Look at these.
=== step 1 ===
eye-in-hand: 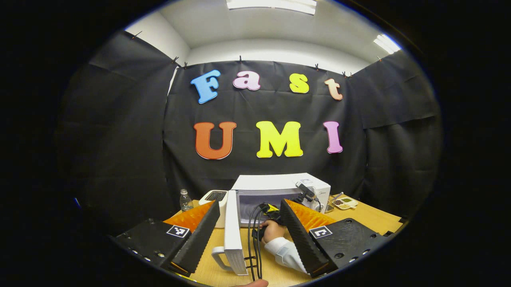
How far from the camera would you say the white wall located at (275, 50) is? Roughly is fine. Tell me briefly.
104 cm, roughly.
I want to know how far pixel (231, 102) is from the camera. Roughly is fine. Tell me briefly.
The camera is 93 cm from pixel (231, 102).
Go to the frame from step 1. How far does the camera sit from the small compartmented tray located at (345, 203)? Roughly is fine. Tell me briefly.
56 cm, roughly.
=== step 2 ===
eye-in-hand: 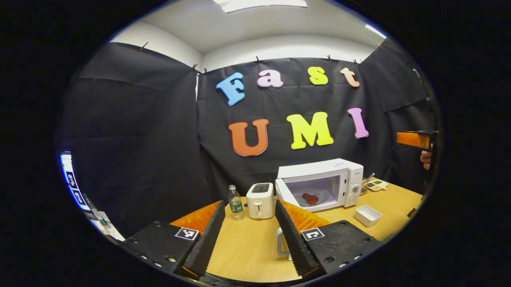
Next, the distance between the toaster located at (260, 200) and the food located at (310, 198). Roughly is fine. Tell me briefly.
Estimated: 26 cm.
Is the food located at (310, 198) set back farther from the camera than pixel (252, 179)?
no
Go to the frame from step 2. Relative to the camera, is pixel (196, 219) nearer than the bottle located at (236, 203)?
yes
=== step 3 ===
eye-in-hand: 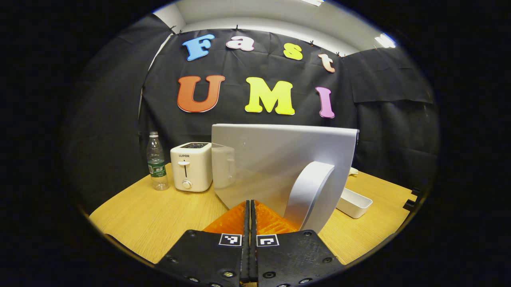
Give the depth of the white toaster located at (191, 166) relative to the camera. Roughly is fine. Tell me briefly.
I'd estimate 34 cm.
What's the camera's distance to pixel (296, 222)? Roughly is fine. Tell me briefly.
Roughly 10 cm from the viewpoint.
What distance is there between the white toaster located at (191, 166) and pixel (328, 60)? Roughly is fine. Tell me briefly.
That's roughly 147 cm.
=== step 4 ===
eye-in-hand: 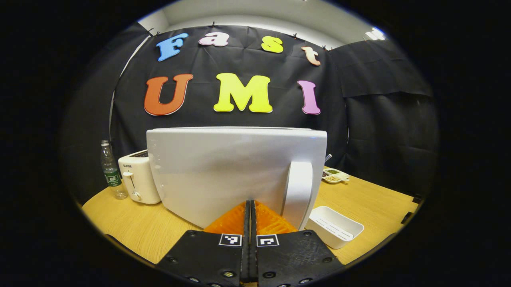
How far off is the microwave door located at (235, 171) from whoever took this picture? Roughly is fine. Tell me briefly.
Its depth is about 14 cm.
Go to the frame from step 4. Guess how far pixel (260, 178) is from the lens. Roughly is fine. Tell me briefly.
Approximately 14 cm.
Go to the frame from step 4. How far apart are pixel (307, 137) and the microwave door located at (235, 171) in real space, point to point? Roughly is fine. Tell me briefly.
That's roughly 9 cm.
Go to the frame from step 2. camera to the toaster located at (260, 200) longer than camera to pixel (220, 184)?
no
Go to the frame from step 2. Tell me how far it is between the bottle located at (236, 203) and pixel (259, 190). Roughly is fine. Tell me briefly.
It's about 13 cm.
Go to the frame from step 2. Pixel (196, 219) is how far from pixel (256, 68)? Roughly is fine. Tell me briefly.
Just about 130 cm.
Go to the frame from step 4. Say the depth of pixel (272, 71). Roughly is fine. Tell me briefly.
The depth is 73 cm.
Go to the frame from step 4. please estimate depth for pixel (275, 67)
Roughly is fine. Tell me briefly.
Close to 73 cm.
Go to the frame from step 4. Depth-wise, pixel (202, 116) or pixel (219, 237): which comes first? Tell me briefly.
Pixel (219, 237) is nearer the lens.
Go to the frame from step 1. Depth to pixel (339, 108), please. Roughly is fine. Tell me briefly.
About 92 cm from the camera.
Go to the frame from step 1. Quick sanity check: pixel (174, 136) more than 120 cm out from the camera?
no
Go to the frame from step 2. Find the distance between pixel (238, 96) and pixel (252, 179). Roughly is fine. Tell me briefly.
They're about 81 cm apart.
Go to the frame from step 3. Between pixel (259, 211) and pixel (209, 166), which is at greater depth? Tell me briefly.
The more distant is pixel (209, 166).
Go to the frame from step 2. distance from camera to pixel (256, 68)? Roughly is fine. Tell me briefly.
It's about 101 cm away.
